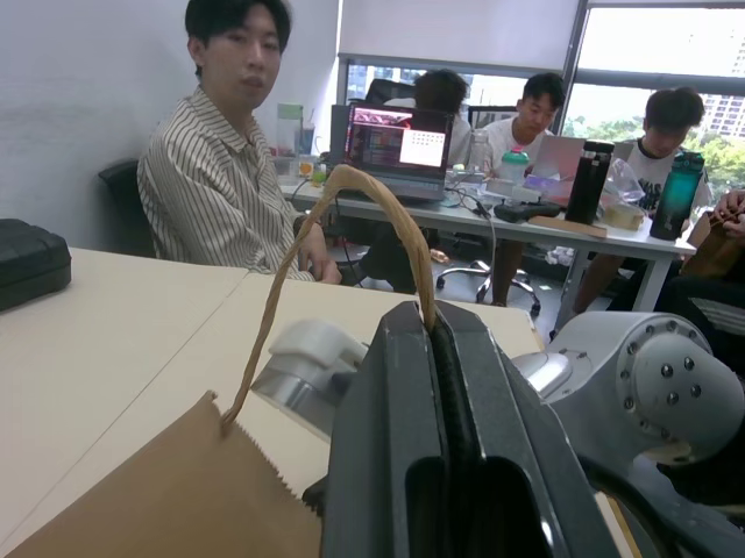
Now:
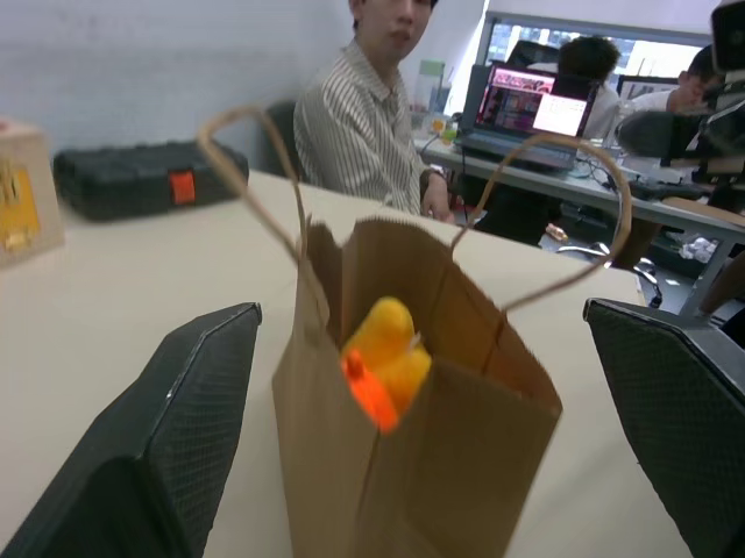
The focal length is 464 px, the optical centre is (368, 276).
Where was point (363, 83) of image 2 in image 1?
[214, 134]
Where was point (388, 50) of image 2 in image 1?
[240, 98]
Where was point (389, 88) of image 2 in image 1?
[245, 138]
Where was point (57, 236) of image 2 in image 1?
out of view
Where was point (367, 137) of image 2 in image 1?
[226, 193]
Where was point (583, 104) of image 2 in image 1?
[442, 135]
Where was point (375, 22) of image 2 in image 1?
[222, 69]
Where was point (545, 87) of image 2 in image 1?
[404, 122]
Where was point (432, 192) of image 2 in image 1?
[308, 240]
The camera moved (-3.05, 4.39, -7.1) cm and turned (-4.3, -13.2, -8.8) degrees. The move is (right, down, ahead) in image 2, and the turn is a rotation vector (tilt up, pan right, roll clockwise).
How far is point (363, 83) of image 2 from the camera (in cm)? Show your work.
In image 1: (214, 134)
Lens distortion: small
Without the rotation = (214, 134) rotated by (4.3, 13.2, 8.8) degrees = (349, 88)
Shift in x = 349 - 363 = -14 px
Pixels from centre = 349 - 368 = -19 px
Depth = (focal length × move right - pixels from centre × move ahead) / shift = (464 × (-3.05) - (-19) × (-7.1)) / (-14) = (-1415.2 - 134.9) / (-14) = -1550.1 / (-14) = 110.7 cm
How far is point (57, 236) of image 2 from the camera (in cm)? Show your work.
In image 1: out of view, so can't triangulate
Depth ≈ 60.5 cm
